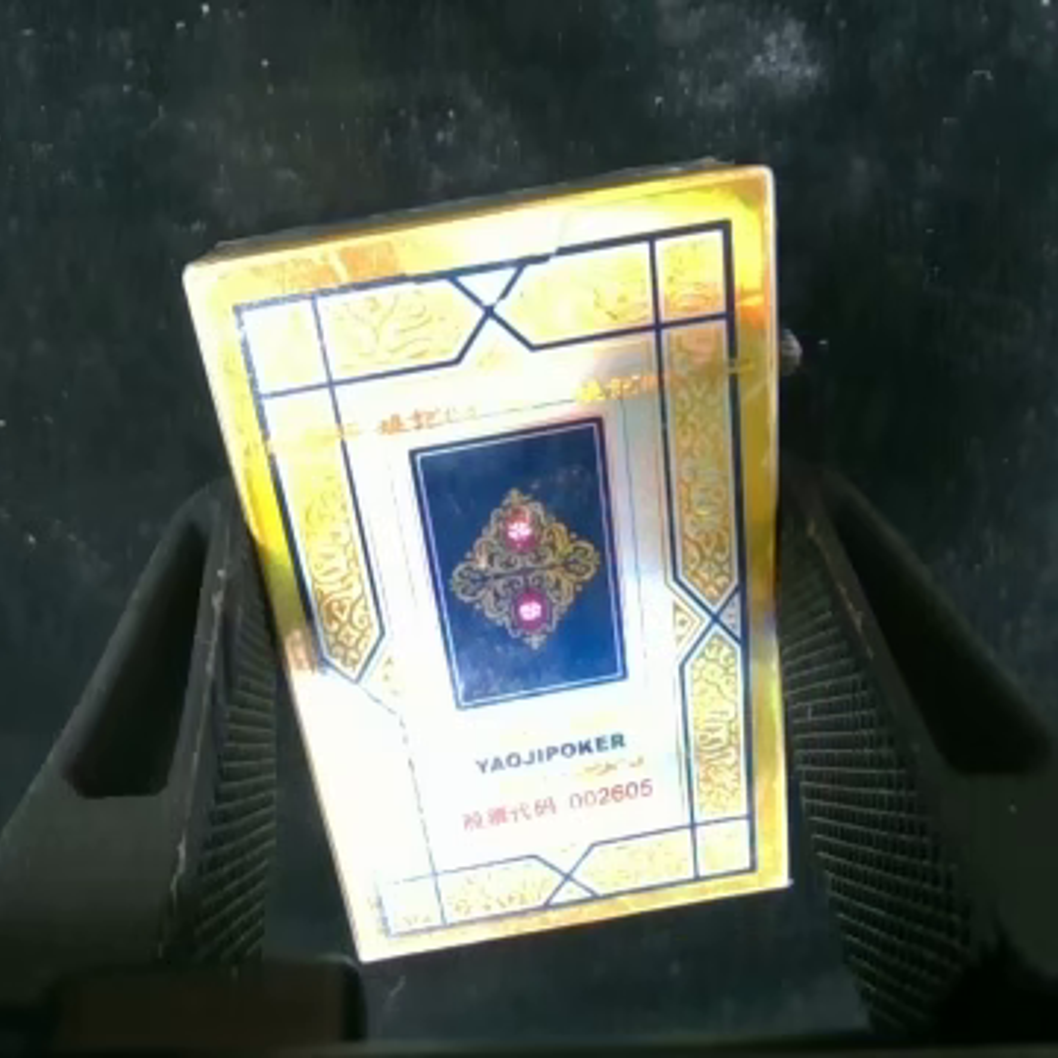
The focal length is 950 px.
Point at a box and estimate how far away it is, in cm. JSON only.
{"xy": [495, 362], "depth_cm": 10.4}
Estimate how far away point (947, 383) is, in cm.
12.2
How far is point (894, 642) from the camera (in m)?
0.096
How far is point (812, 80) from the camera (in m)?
0.107
